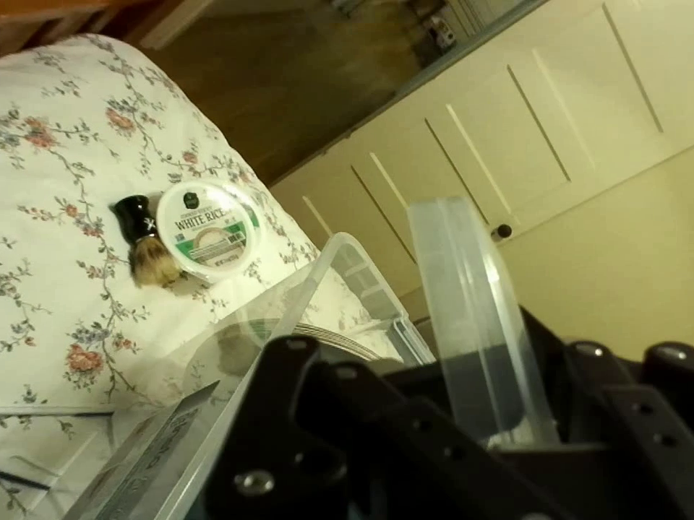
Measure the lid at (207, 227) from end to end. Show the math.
Actual size ~ 13.2 cm
Opposite edges: (175, 185), (240, 271)
Size in pixels = sqrt((240 - 175)**2 + (271 - 185)**2) = 108 px
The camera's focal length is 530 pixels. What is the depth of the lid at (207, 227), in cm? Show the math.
Depth = focal length * actual size / size in pixels = 530 * 13.2 / 108 = 64.8 cm
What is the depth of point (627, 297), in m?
2.127
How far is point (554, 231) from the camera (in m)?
2.088
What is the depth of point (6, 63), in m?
0.604
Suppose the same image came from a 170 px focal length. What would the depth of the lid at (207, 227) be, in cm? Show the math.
Depth = focal length * actual size / size in pixels = 170 * 13.2 / 108 = 20.8 cm
